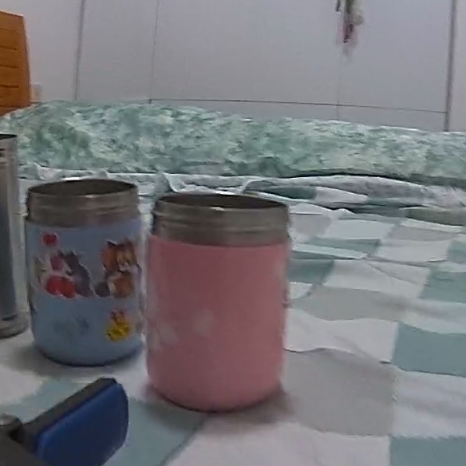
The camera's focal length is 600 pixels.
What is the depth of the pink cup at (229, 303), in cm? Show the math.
Actual size ~ 7.5 cm
Edges: (146, 299), (285, 306)
Apparent size = sqrt((285 - 146)**2 + (306 - 299)**2) = 139 px
Distance from the camera = focal length * actual size / apparent size = 600 * 7.5 / 139 = 32.4 cm
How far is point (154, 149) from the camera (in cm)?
134.3
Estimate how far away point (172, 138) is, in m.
1.37
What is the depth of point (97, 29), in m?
2.57
